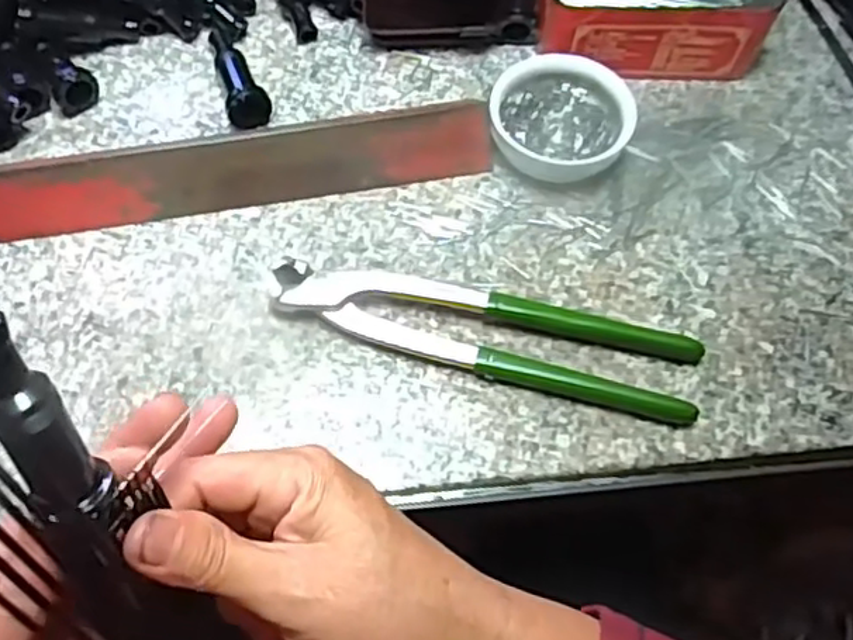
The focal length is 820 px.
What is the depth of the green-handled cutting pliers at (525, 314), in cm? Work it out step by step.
Edge pixels: (275, 308), (697, 409)
True size parallel to the image plane ≈ 20.3 cm
Apparent size = √((697 - 275)² + (409 - 308)²) = 434 px
Depth = focal length · true size / apparent size = 820 · 20.3 / 434 = 38.4 cm
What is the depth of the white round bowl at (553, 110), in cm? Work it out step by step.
Edge pixels: (488, 118), (637, 118)
True size parallel to the image plane ≈ 7.8 cm
Apparent size = 637 - 488 = 149 px
Depth = focal length · true size / apparent size = 820 · 7.8 / 149 = 42.9 cm
